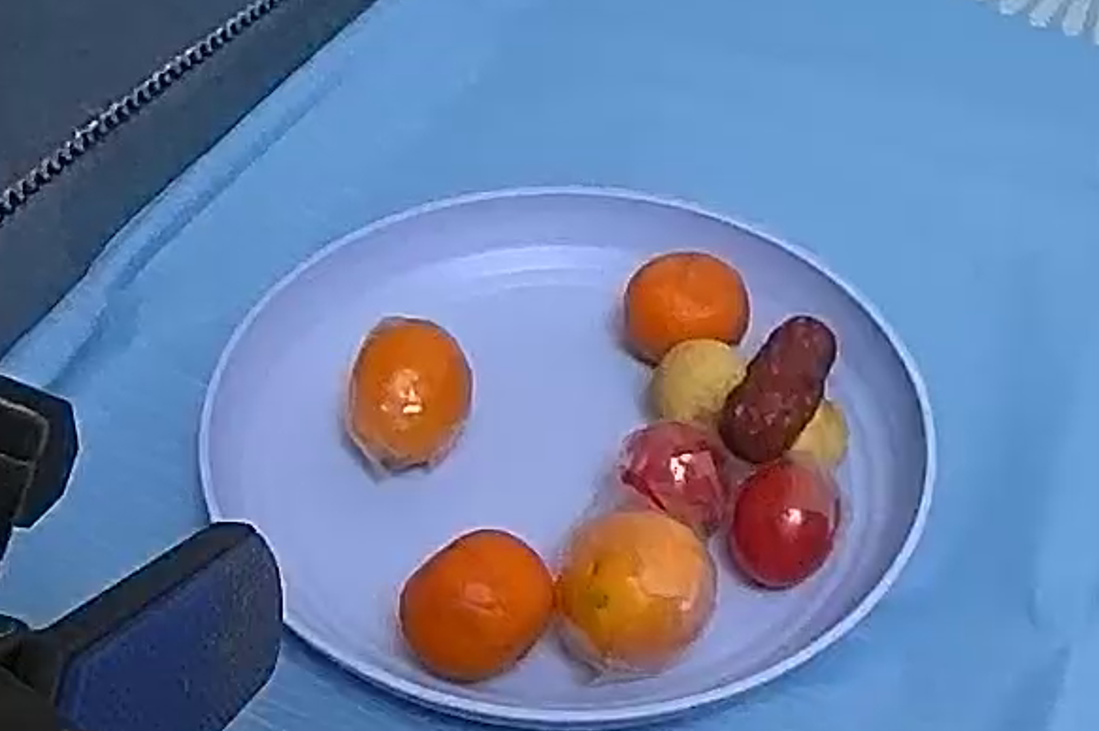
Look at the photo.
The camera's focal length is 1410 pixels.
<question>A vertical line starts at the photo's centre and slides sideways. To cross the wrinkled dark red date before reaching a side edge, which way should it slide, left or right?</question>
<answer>right</answer>
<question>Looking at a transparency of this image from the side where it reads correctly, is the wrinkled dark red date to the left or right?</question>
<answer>right</answer>
